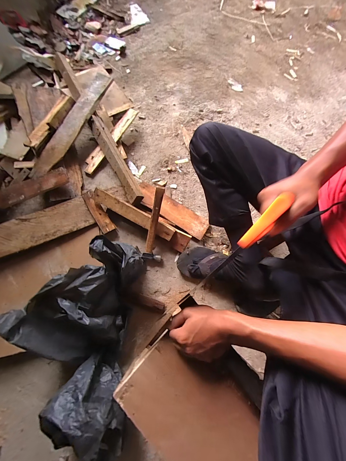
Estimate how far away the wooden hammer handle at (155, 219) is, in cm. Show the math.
Opposite edges: (161, 186), (148, 253)
Physical size ≈ 22.3 cm
Size in pixels = √((161 − 148)² + (253 − 186)²) = 68 px
Focal length ≈ 190 px
Distance = focal length × physical size / size in pixels = 190 × 22.3 / 68 = 62.3 cm
